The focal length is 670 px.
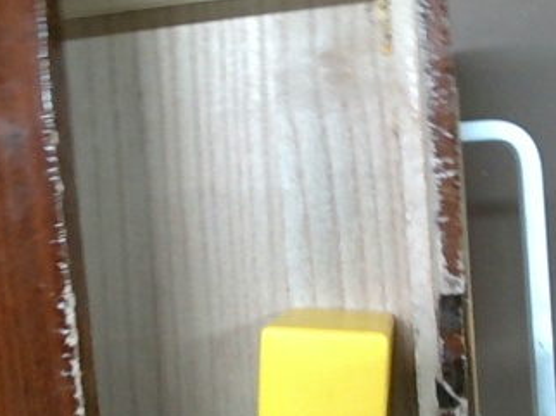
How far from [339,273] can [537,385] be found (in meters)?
0.096

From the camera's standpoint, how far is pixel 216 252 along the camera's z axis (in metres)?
0.313

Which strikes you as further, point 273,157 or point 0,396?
point 273,157

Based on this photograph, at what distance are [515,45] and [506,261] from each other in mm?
130

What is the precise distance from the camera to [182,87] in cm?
31.5

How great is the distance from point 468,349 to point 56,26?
0.190 metres

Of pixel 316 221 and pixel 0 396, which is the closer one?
pixel 0 396

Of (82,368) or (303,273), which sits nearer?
(82,368)

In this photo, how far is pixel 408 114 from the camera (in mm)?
257

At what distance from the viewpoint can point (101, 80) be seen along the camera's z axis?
1.059 ft

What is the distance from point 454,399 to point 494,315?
7.03 inches

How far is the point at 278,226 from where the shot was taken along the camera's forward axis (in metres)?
0.307

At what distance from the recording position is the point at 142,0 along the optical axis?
0.306 meters

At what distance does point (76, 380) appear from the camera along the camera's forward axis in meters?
0.234

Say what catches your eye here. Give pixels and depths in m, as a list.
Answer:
- yellow block [325, 382]: 0.253 m

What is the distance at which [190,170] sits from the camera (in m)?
0.315

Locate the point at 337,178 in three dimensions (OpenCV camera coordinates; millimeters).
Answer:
(27, -13, 301)

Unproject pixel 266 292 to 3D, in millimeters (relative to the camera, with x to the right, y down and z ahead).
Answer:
(-5, 39, 309)
